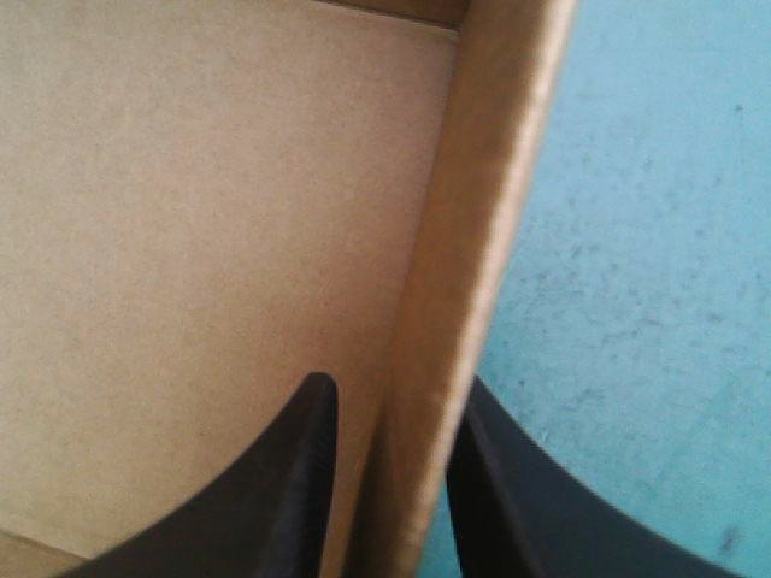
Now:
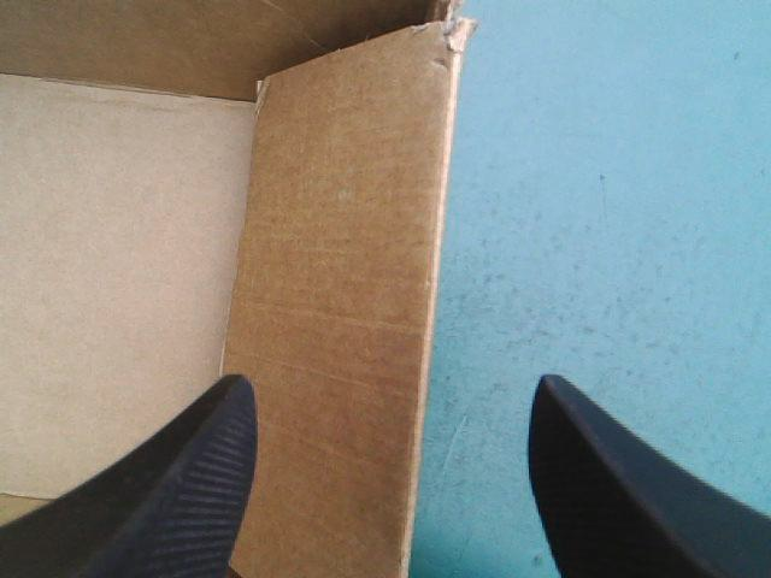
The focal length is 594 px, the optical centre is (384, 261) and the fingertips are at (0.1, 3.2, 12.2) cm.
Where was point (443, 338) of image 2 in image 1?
[514, 332]
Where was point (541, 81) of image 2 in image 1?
out of view
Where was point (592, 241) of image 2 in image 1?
[723, 197]
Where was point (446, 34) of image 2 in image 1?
out of view
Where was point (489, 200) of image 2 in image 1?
[580, 144]
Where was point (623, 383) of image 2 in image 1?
[760, 386]
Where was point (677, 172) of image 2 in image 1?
out of view
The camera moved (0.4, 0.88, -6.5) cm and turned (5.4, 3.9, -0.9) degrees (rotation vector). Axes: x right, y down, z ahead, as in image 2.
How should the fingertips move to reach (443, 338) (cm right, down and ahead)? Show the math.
Match in image 1: (514, 332)
Lens distortion: small
Corrected for the turn = (514, 332) rotated by (-5.4, -3.9, 0.9) degrees = (472, 390)
Shift in y = 390 − 338 = 52 px
Pixels from centre = 390 − 261 = 129 px
Depth = (focal length × move down − pixels from centre × move ahead) ÷ shift = (594 × 0.88 − 129 × (-6.5)) ÷ 52 = (522.72 − (-838.5)) ÷ 52 = 1361.22 ÷ 52 = 26.2 cm
Right of the camera = (x − centre x) × depth ÷ focal length = (443 − 384) × 26.2 ÷ 594 = 2.6 cm
Down from the camera = (y − centre y) × depth ÷ focal length = (338 − 261) × 26.2 ÷ 594 = 3.4 cm
Offset = (right, down, depth) − fingertips = (2.6, 3.4, 26.2) − (0.1, 3.2, 12.2) = (2.5, 0.2, 14.0) cm
If I closed now, would that point be between the fingertips? no
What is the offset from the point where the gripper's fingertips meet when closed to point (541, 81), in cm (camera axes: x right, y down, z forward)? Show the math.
Match in image 1: out of view, so can't triangulate
Depth ≈ 27.8 cm
Right of the camera = (x − centre x) × depth ÷ focal length = (541 − 384) × 27.8 ÷ 594 = 7.3 cm
Down from the camera = (y − centre y) × depth ÷ focal length = (81 − 261) × 27.8 ÷ 594 = -8.4 cm
Offset = (right, down, depth) − fingertips = (7.3, -8.4, 27.8) − (0.1, 3.2, 12.2) = (7.2, -11.6, 15.6) cm
If I closed now, would that point be between the fingertips? no
